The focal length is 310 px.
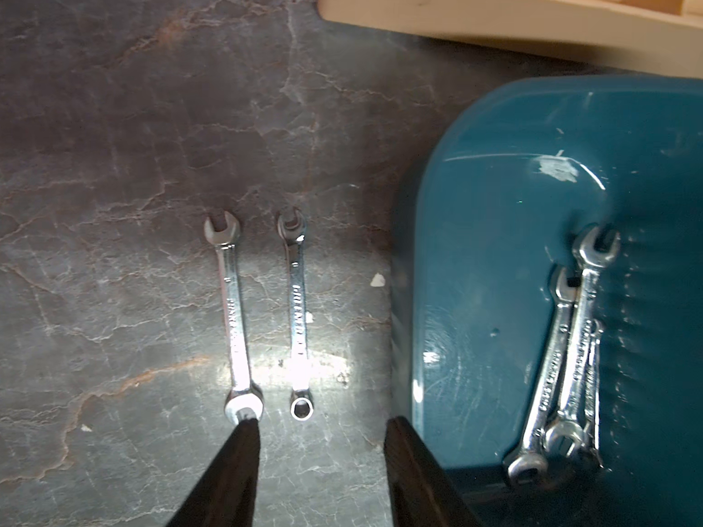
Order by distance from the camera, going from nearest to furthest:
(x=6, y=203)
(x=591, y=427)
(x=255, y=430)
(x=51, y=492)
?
(x=255, y=430) → (x=6, y=203) → (x=51, y=492) → (x=591, y=427)

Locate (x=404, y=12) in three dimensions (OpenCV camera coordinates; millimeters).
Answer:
(25, -115, 151)

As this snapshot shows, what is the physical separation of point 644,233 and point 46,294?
34.9cm

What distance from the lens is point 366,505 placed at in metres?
0.215

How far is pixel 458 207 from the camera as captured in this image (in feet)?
0.631

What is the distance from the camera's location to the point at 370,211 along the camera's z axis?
7.28 inches

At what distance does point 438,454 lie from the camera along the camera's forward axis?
0.215 metres

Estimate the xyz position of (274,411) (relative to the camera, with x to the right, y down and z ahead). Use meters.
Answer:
(-0.050, 0.088, 0.192)

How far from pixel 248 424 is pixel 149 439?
0.142m

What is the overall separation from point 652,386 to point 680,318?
1.68 inches

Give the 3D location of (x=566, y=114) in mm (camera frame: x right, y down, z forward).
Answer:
(101, -66, 154)

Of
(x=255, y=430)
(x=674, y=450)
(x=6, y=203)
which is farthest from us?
(x=674, y=450)

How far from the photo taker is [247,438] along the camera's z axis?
0.271 ft

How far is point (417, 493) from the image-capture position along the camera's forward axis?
0.227 feet

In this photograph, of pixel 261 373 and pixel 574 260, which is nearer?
pixel 261 373

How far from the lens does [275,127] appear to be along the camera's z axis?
0.167 meters

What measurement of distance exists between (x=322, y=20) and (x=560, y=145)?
154mm

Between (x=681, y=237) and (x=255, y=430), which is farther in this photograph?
(x=681, y=237)

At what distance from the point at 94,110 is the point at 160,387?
149mm

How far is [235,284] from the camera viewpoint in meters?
0.171

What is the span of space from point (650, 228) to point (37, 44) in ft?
1.144

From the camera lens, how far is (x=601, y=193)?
0.685ft

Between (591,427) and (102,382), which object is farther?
(591,427)
